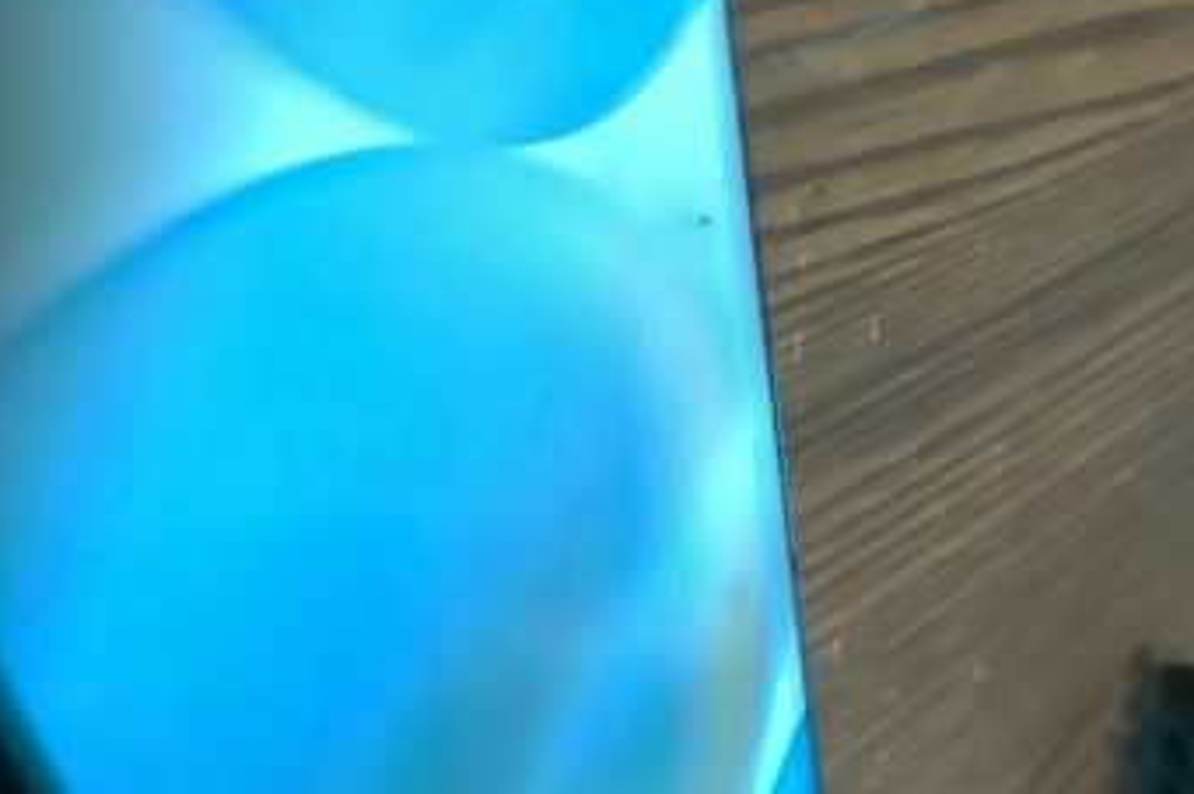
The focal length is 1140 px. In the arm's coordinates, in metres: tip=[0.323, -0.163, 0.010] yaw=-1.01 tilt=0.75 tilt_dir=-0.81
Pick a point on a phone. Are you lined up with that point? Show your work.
Phone: at (201, 309)
Going straight down, the gripper lands at: (614, 616)
Error right in the picture ≈ -0.034 m
Error up in the picture ≈ 0.039 m
Picture right, in the arm's axes = (cos(yaw), sin(yaw)) = (cos(-1.01), sin(-1.01)) = (0.532, -0.847)
Picture up, in the arm's axes = (-sin(yaw), cos(yaw)) = (0.847, 0.532)
Move = error right * picture right + error up * picture up = -0.034 * (0.532, -0.847) + 0.039 * (0.847, 0.532) = (0.015, 0.050) m
Goal = tip + move = (0.323, -0.163) + (0.015, 0.050) = (0.338, -0.113) m
Distance to move = sqrt(0.015^2 + 0.050^2) = 0.052 m
Lined up (within 0.02 m)? 0.052 >= 0.02, so no
